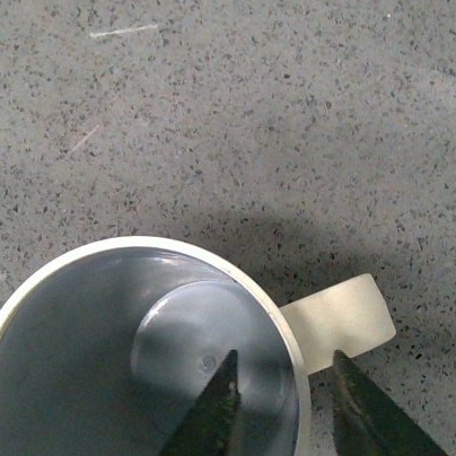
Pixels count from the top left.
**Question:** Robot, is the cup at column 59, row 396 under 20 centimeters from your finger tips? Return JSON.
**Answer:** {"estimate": true}

